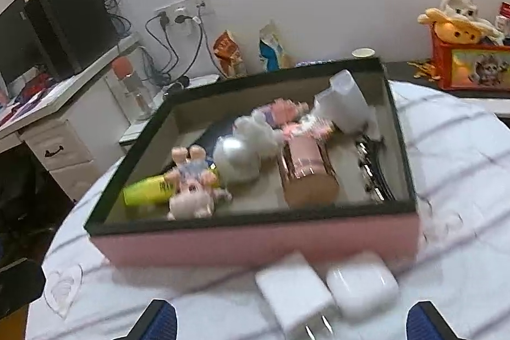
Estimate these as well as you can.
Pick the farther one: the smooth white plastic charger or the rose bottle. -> Farther: the rose bottle
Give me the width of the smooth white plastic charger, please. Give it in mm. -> About 40 mm across.
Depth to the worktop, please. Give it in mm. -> Around 239 mm.
